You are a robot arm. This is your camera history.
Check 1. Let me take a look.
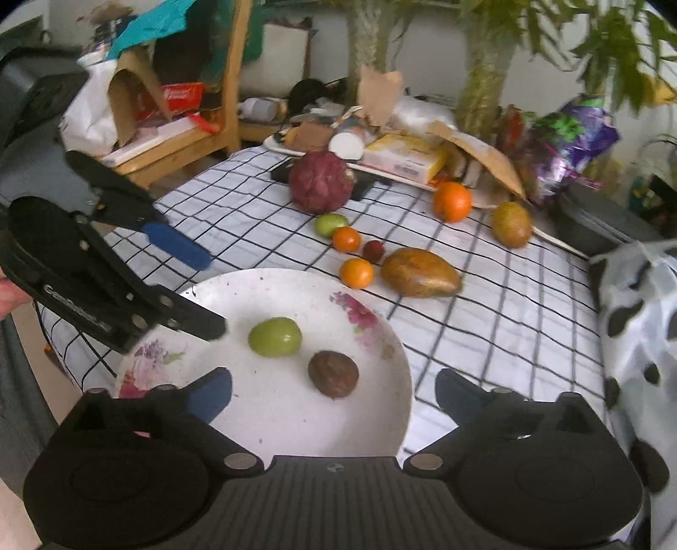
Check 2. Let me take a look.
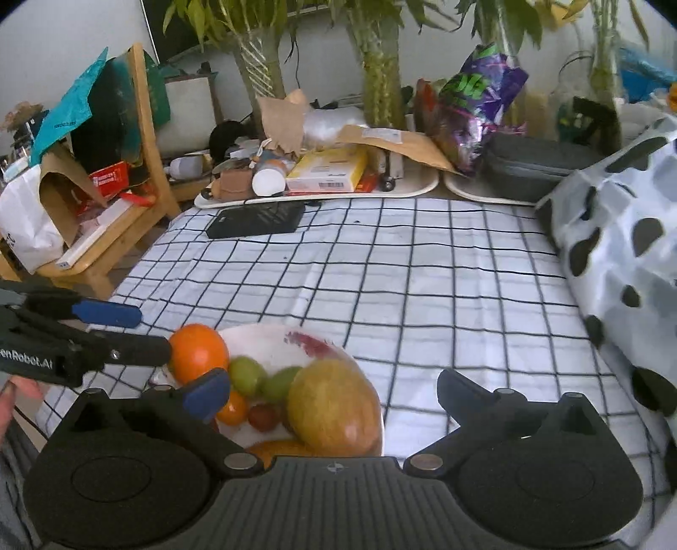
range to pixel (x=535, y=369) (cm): 21.8
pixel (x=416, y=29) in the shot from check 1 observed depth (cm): 76.5
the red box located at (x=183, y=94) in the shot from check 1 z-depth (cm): 72.8
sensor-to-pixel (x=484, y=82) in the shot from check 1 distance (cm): 40.3
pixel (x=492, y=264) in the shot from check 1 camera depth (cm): 32.7
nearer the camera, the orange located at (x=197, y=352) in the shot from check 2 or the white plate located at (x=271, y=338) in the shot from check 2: orange
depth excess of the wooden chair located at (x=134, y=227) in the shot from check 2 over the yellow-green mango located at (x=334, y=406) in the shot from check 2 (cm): 59.1
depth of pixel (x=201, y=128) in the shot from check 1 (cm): 74.5
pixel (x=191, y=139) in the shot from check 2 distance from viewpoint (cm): 90.1
